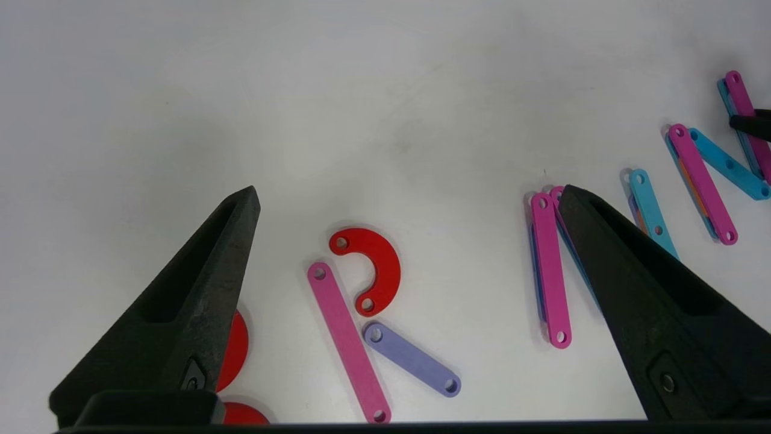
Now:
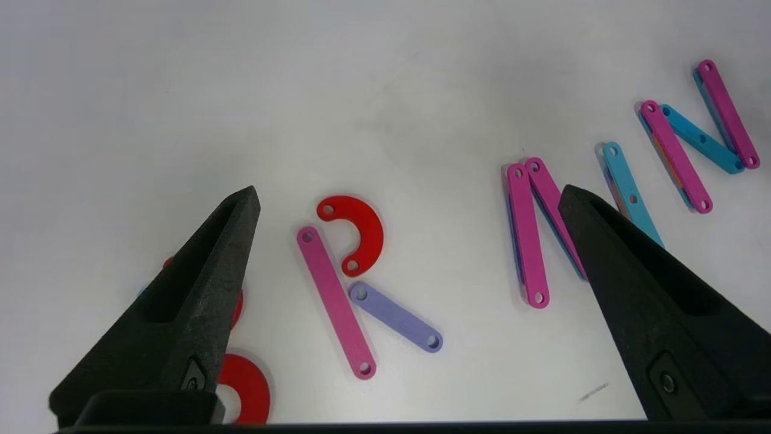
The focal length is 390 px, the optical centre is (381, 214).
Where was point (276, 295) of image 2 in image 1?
[284, 337]
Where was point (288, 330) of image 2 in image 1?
[298, 375]
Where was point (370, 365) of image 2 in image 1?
[384, 412]
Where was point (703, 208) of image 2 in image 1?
[728, 239]
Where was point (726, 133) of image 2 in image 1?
[752, 156]
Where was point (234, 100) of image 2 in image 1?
[238, 119]
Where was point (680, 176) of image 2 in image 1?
[707, 206]
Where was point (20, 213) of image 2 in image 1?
out of view
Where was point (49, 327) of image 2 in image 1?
[31, 376]
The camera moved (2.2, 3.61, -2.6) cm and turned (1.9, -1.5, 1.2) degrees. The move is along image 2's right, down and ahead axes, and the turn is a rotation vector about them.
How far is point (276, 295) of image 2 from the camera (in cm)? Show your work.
Same point in image 1: (284, 337)
Lens distortion: small
Without the rotation = (284, 337) rotated by (-1.9, 1.5, -1.2) degrees = (296, 352)
Parallax in y = 352 − 295 = 57 px
Pixels from centre = 352 − 214 = 138 px
Depth = (focal length × move down − pixels from centre × move ahead) / parallax = (390 × 3.61 − 138 × (-2.6)) / 57 = (1407.9 − (-358.8)) / 57 = 1766.7 / 57 = 31.0 cm
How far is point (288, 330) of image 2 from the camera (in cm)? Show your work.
Same point in image 1: (298, 375)
Lens distortion: small
Without the rotation = (298, 375) rotated by (-1.9, 1.5, -1.2) degrees = (311, 391)
Parallax in y = 391 − 330 = 61 px
Pixels from centre = 391 − 214 = 177 px
Depth = (focal length × move down − pixels from centre × move ahead) / parallax = (390 × 3.61 − 177 × (-2.6)) / 61 = (1407.9 − (-460.2)) / 61 = 1868.1 / 61 = 30.6 cm
